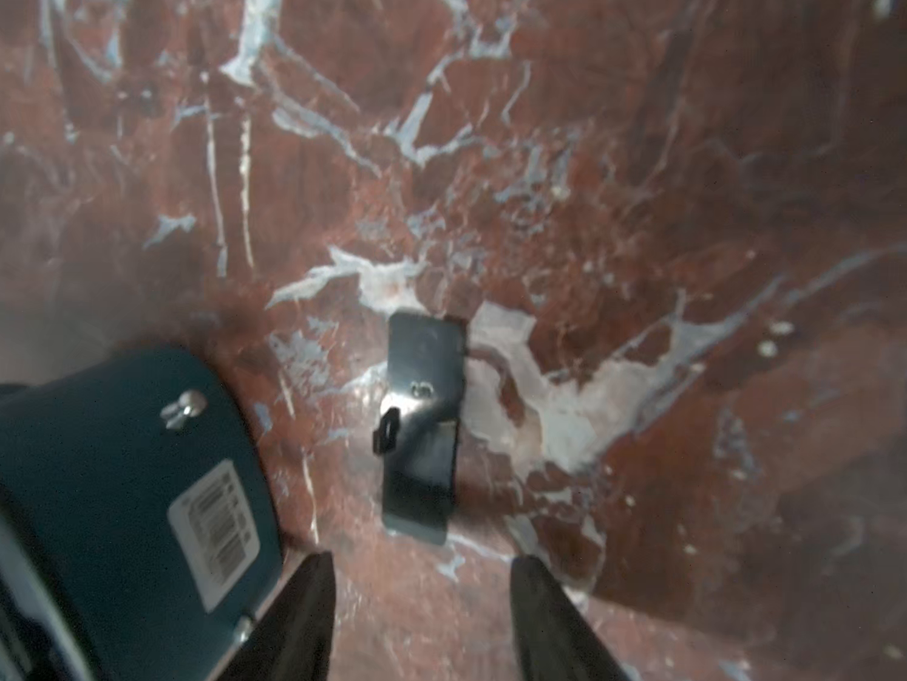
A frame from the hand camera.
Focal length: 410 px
[INFO] the barcode label forward offset from fingertips along the gripper's pointing direction: 1.1 cm
[INFO] jaw alignment to the barcode label: 5.4 cm left, 0.2 cm up
